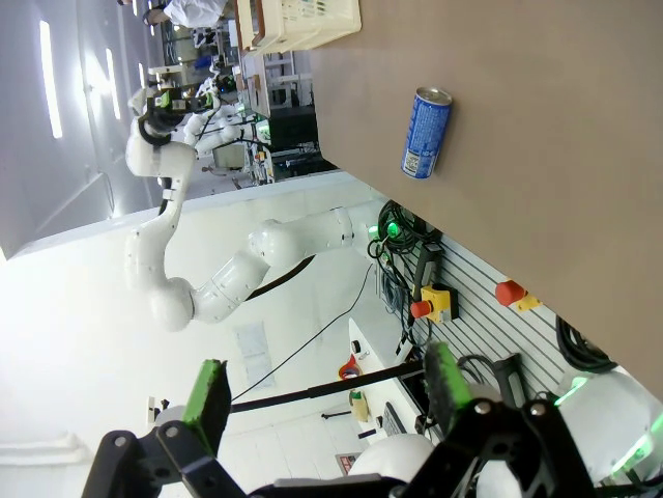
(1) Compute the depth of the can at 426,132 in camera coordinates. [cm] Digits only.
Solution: 48.8
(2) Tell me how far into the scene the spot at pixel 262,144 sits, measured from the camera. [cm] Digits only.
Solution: 278.4
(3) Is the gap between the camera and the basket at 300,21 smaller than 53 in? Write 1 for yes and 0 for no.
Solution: 1
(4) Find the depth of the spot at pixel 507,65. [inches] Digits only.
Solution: 13.9
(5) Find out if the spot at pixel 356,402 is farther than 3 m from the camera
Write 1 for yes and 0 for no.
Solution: 0
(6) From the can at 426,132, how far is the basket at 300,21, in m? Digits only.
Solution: 0.350
